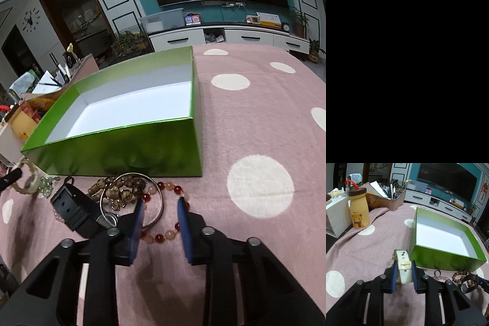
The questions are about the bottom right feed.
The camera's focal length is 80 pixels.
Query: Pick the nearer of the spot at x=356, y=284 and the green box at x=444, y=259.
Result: The spot at x=356, y=284.
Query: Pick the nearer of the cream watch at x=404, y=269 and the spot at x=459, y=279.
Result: The cream watch at x=404, y=269.
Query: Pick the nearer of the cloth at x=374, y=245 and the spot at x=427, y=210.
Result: The cloth at x=374, y=245.
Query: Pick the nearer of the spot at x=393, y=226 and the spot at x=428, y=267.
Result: The spot at x=428, y=267.
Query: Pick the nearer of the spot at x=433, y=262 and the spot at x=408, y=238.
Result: The spot at x=433, y=262.
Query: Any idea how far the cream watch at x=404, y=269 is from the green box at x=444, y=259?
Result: About 10.1 cm.
